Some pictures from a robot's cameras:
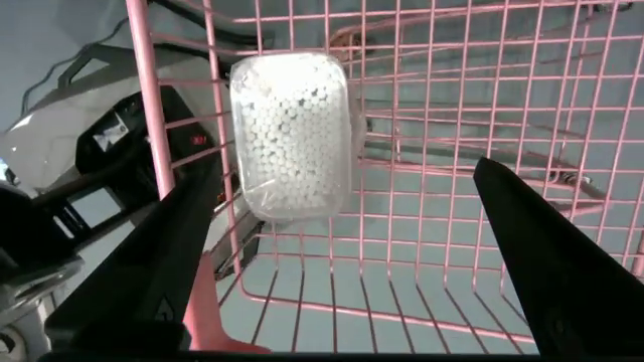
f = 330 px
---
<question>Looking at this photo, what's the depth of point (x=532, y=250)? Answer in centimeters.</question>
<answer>The camera sees point (x=532, y=250) at a depth of 9.5 centimetres.</answer>
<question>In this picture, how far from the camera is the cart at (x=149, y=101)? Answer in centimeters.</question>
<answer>Relative to the camera, the cart at (x=149, y=101) sits at a depth of 17.5 centimetres.</answer>
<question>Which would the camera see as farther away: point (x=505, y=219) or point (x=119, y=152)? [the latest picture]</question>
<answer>Between point (x=505, y=219) and point (x=119, y=152), the one lying at greater depth is point (x=119, y=152).</answer>
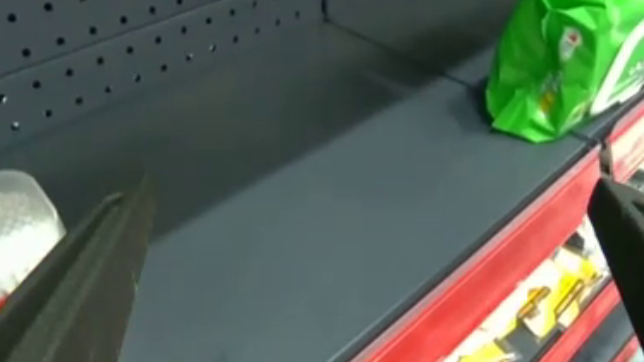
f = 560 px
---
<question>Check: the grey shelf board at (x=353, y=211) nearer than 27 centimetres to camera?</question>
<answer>No.</answer>
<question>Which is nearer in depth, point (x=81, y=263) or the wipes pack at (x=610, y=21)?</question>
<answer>Of point (x=81, y=263) and the wipes pack at (x=610, y=21), the camera is closer to point (x=81, y=263).</answer>
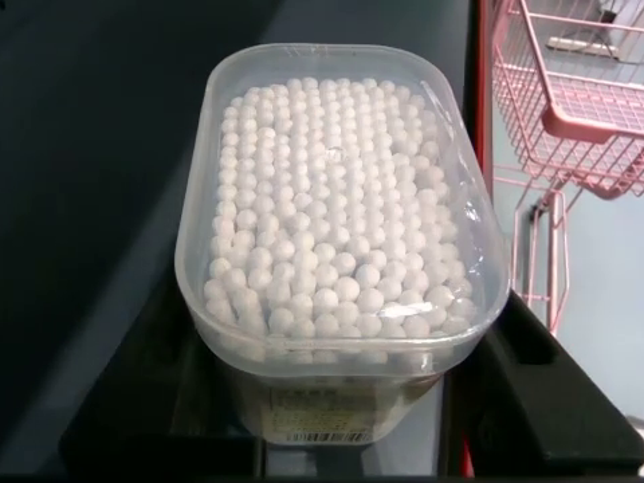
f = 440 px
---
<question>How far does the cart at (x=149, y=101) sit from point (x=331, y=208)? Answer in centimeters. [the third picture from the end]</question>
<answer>Between point (x=331, y=208) and the cart at (x=149, y=101), the distance is 11.6 centimetres.</answer>
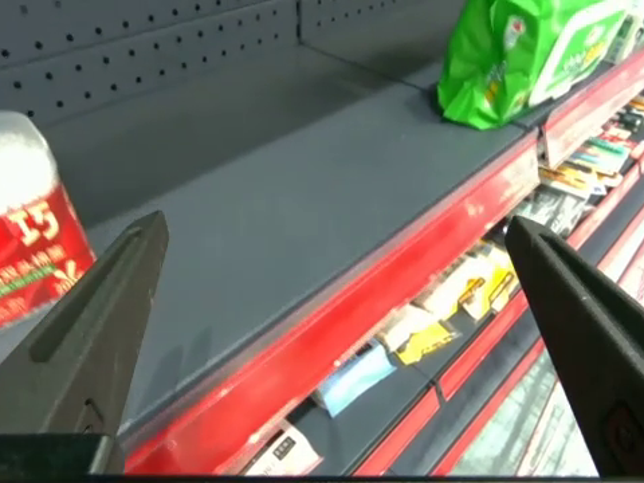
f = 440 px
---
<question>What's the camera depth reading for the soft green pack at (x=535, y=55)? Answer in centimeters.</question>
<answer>Relative to the camera, the soft green pack at (x=535, y=55) sits at a depth of 33.0 centimetres.</answer>
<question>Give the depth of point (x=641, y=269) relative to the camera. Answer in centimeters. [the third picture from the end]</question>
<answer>The distance from the camera to point (x=641, y=269) is 10.4 centimetres.</answer>
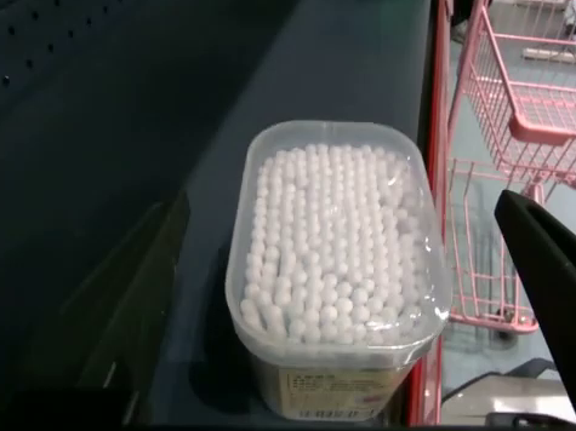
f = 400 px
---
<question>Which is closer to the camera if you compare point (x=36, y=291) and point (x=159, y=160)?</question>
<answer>From the camera's viewpoint, the closer of point (x=36, y=291) and point (x=159, y=160) is point (x=36, y=291).</answer>
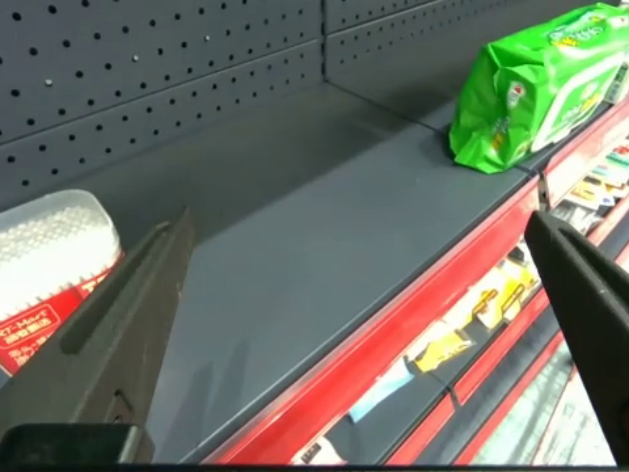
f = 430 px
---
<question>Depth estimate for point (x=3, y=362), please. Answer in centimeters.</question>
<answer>Point (x=3, y=362) has a depth from the camera of 23.8 centimetres.</answer>
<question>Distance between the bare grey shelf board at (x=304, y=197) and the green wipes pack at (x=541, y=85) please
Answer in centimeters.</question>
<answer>The bare grey shelf board at (x=304, y=197) and the green wipes pack at (x=541, y=85) are 21.3 centimetres apart.</answer>
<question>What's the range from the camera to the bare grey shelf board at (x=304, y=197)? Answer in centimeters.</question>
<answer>The camera sees the bare grey shelf board at (x=304, y=197) at a depth of 38.8 centimetres.</answer>
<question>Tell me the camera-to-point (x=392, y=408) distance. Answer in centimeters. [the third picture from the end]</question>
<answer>Point (x=392, y=408) is at a depth of 63.1 centimetres.</answer>
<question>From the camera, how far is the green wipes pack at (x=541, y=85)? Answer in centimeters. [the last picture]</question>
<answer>In camera coordinates, the green wipes pack at (x=541, y=85) has a depth of 32.9 centimetres.</answer>
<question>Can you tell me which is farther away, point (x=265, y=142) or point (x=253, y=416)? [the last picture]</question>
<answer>Measured from the camera, the farther of point (x=265, y=142) and point (x=253, y=416) is point (x=265, y=142).</answer>
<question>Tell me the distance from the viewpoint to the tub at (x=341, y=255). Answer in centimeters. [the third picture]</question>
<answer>Along the camera's viewing axis, the tub at (x=341, y=255) is 9.2 centimetres out.</answer>
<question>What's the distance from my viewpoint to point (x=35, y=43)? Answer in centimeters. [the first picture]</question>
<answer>Point (x=35, y=43) lies at roughly 102.1 centimetres from the camera.</answer>
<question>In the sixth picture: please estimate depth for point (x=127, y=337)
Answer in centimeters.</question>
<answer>From where the picture was taken, point (x=127, y=337) is about 8.7 centimetres away.</answer>
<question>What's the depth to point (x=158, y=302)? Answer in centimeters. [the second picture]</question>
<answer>The z-distance from the camera to point (x=158, y=302) is 31.5 centimetres.</answer>
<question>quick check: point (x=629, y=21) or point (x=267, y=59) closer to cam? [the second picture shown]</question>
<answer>Between point (x=629, y=21) and point (x=267, y=59), the one closer to the camera is point (x=629, y=21).</answer>
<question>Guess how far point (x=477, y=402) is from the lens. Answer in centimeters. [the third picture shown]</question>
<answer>The z-distance from the camera to point (x=477, y=402) is 9.7 centimetres.</answer>
